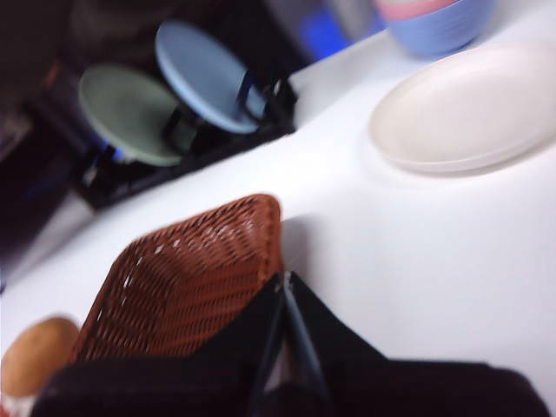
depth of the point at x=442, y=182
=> The depth is 36.8 centimeters.
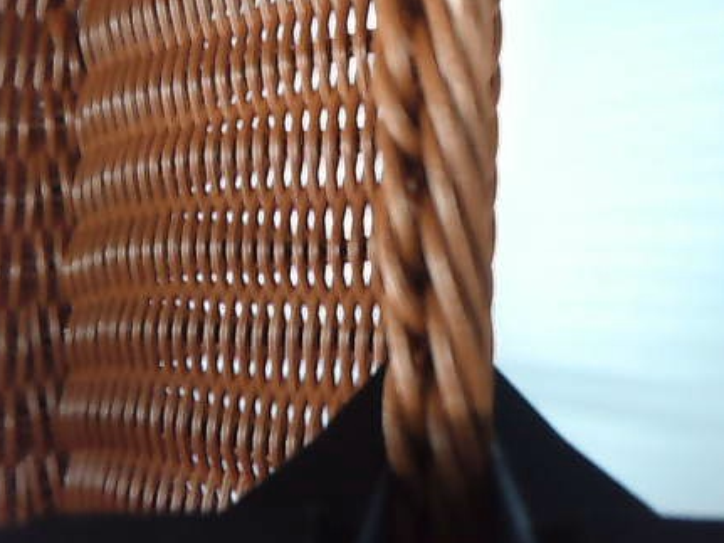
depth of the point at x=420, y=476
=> The depth is 9.5 centimeters.
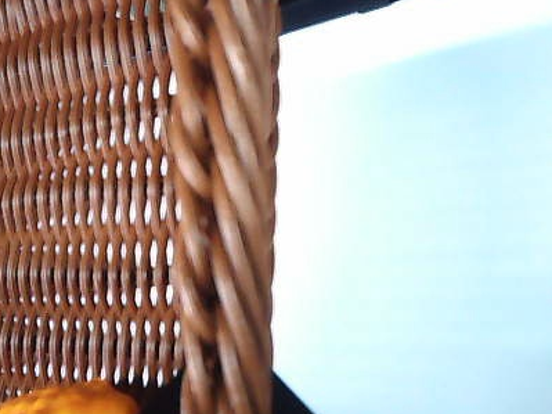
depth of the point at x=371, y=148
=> The depth is 39.2 centimeters.
